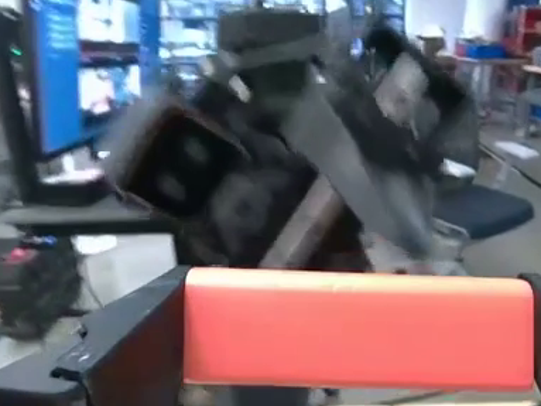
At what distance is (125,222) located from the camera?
0.96 meters

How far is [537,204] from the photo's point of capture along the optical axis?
3.38 m

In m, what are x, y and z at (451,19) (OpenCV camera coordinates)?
(2.189, -2.222, 5.368)

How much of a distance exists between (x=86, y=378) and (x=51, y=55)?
0.95 meters

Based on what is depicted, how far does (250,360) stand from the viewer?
93 millimetres

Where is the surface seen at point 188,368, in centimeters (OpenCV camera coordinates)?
(-1.7, 3.5, 9.9)

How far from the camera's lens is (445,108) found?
17.1 centimetres

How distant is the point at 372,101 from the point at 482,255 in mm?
2838

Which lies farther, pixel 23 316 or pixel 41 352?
pixel 23 316

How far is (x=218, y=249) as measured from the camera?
0.619 feet

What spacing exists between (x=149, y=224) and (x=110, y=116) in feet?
1.15

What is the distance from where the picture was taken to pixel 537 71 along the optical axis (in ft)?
13.91

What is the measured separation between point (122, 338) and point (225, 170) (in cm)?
11.0

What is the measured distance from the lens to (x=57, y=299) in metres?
2.36

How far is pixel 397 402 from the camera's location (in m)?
0.60
